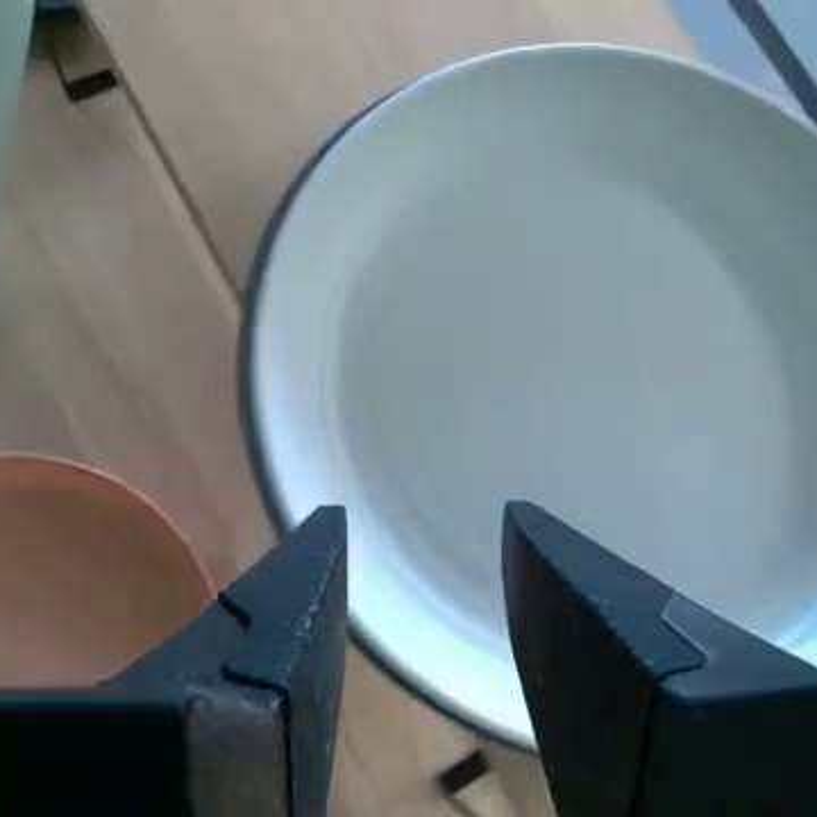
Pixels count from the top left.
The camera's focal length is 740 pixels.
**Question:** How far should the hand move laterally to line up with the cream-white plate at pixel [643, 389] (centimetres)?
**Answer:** 7.3 cm right

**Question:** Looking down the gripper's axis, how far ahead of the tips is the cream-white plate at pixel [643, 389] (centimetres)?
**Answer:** 10.9 cm

